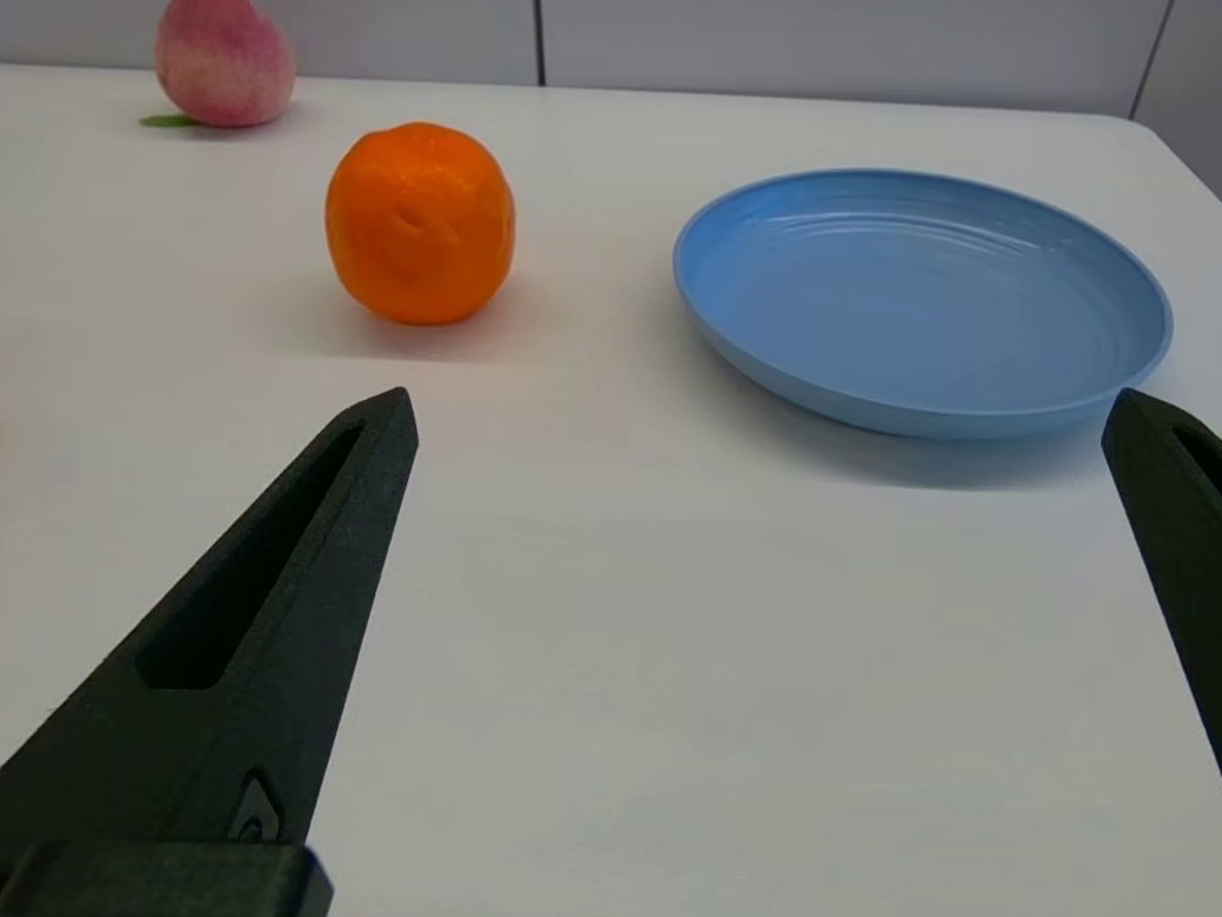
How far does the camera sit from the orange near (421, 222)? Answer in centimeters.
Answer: I'd say 33.6 centimeters.
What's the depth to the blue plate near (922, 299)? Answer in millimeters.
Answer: The blue plate near (922, 299) sits about 400 millimeters away.
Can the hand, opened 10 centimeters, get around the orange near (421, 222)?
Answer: Yes
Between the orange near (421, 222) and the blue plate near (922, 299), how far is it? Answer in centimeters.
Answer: About 21.6 centimeters, straight-line.
